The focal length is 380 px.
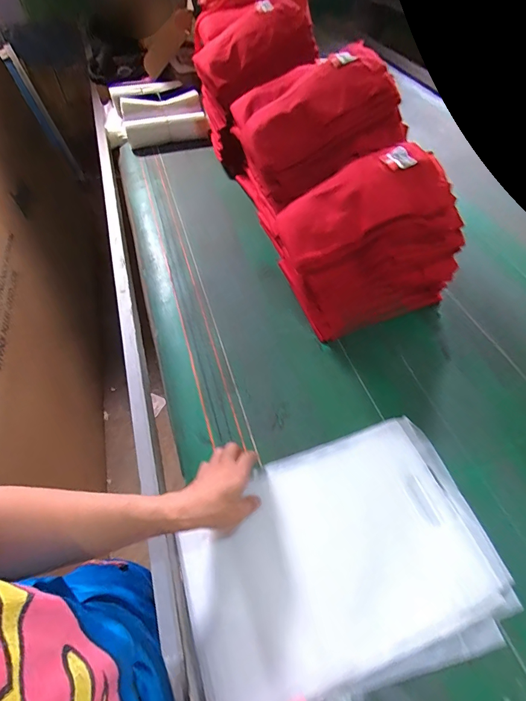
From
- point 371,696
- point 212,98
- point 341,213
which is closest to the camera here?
point 371,696

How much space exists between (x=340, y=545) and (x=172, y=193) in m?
0.945

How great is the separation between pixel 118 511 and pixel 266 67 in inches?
40.24

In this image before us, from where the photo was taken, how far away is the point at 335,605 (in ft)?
1.579

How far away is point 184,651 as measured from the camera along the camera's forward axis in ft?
1.485

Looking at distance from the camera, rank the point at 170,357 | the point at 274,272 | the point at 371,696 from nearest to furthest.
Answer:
1. the point at 371,696
2. the point at 170,357
3. the point at 274,272

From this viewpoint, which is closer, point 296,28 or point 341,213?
point 341,213

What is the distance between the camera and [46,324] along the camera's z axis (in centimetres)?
153.2

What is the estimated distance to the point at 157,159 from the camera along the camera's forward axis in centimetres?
115.2

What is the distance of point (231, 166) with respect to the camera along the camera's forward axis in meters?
1.033

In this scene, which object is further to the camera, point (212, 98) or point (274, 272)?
point (212, 98)

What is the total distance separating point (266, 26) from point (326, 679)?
4.026 feet

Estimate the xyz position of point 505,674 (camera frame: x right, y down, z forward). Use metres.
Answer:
(0.278, 0.371, 0.431)

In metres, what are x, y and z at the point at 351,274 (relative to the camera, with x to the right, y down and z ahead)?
(0.151, -0.130, 0.638)

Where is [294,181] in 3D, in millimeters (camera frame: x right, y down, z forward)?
(60, -326, 724)

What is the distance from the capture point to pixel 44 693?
0.737 ft

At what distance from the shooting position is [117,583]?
505mm

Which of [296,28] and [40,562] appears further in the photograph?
[296,28]

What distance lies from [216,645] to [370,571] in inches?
8.39

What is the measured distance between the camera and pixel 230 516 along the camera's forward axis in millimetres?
468

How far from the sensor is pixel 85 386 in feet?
5.562

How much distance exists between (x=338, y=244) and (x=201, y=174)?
65.3 centimetres

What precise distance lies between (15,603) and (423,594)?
454 millimetres
